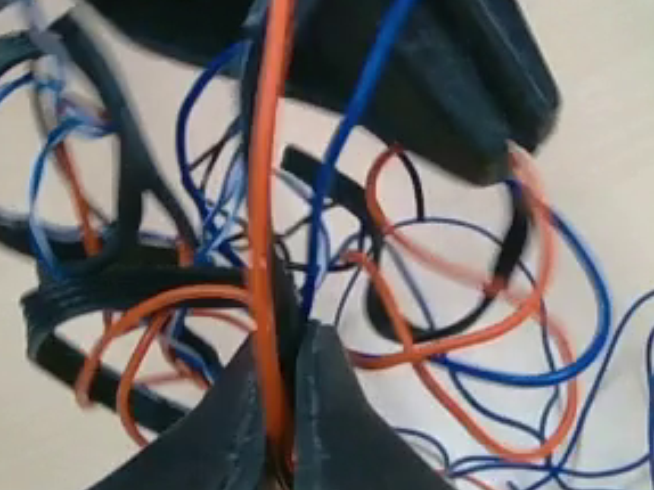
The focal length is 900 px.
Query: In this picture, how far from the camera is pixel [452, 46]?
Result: about 5.1 in
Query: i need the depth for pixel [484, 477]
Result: about 12.3 in
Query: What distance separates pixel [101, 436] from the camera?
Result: about 14.3 in
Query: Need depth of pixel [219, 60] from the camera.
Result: about 6.2 in
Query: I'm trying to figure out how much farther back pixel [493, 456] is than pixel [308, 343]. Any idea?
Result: about 7.2 in
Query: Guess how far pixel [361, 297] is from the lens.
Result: about 14.7 in
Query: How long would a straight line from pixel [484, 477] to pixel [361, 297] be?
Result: about 3.7 in
